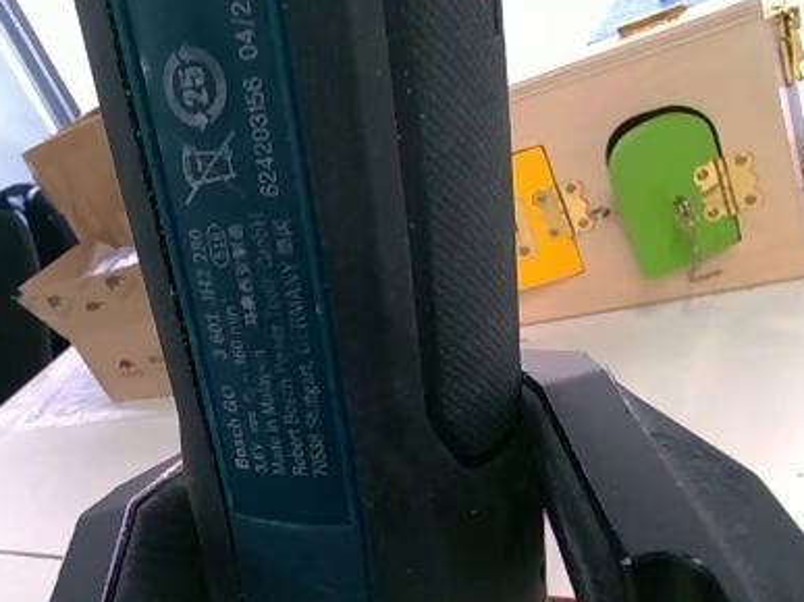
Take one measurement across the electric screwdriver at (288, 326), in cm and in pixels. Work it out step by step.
True size ≈ 3.1 cm
Edge pixels: (165, 351), (514, 282)
Apparent size = sqrt((514 - 165)^2 + (351 - 282)^2) = 356 px
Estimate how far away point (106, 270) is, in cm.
53.6
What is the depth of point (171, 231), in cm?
6.4
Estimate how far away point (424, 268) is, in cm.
6.4
